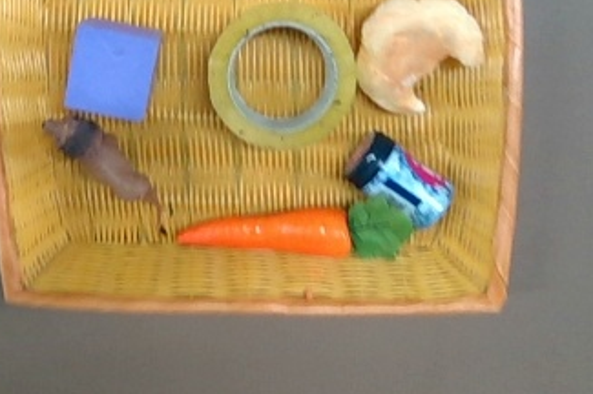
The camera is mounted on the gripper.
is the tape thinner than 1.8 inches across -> No
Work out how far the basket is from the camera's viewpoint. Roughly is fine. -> 23 inches
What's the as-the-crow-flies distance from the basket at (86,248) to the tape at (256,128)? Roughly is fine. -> 7 inches
